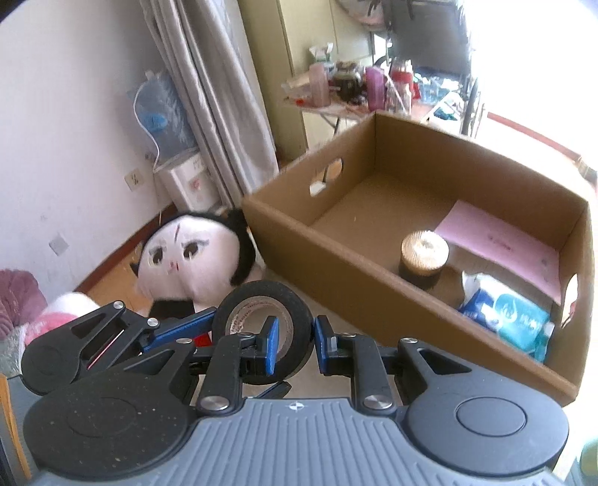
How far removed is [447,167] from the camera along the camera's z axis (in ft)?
1.18

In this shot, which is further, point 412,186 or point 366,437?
point 412,186

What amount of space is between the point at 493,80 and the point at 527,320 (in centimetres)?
213.1

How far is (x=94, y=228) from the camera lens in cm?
111.2

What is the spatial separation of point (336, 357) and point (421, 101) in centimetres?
106.9

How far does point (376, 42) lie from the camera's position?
1.25 metres

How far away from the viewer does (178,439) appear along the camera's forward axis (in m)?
0.04

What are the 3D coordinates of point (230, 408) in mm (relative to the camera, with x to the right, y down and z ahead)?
(-15, 35, 56)

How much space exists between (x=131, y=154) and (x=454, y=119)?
1.87m

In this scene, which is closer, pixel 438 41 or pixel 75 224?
pixel 438 41

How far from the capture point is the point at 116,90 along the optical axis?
0.86 meters

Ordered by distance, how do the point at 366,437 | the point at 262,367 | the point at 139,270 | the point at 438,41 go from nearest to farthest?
the point at 366,437 < the point at 262,367 < the point at 139,270 < the point at 438,41

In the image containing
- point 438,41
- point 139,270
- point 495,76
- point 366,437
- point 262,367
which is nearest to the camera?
point 366,437

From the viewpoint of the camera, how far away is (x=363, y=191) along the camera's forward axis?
17.00 inches

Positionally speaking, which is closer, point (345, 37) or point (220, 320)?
point (220, 320)

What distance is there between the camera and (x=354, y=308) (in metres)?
0.26

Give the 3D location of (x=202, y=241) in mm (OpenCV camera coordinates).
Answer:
(-99, -15, 282)

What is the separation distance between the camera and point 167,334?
0.15m

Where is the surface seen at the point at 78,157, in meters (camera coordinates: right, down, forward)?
(-0.959, -0.432, 0.894)

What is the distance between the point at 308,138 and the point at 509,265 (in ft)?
4.12

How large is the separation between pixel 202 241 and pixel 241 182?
0.97m

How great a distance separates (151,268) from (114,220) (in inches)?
47.05

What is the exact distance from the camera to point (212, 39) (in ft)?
2.40
